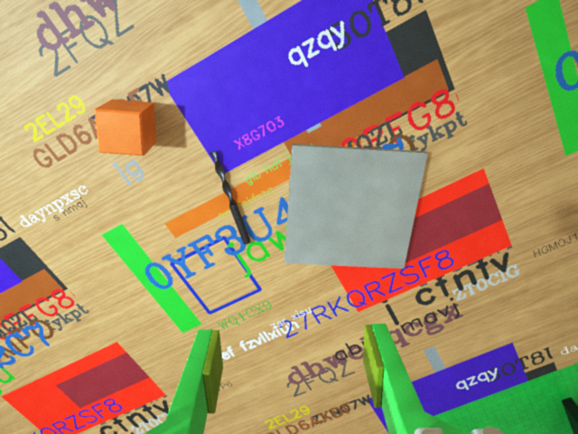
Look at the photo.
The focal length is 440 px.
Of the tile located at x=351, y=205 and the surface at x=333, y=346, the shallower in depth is the tile located at x=351, y=205.
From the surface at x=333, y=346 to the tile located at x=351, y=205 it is 15.7 cm.
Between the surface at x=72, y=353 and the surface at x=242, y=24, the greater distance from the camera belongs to the surface at x=72, y=353.
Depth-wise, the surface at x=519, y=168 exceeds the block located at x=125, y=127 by 5.7 cm.
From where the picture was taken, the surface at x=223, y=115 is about 33.8 cm away.
